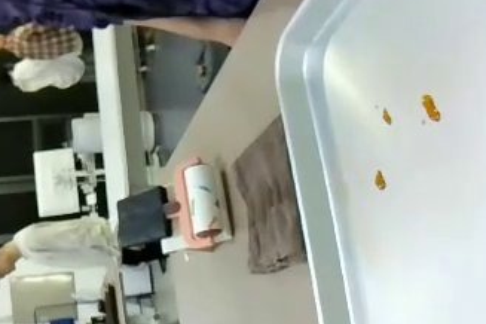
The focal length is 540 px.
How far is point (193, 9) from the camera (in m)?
0.67
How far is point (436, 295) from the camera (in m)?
0.36
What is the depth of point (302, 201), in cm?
50.8
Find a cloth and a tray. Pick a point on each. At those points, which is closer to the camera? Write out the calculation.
Cloth: pixel (263, 168), depth ≈ 63.6 cm
Tray: pixel (455, 262), depth ≈ 34.1 cm
Comparison: 34.1 < 63.6
Closer to the camera: tray
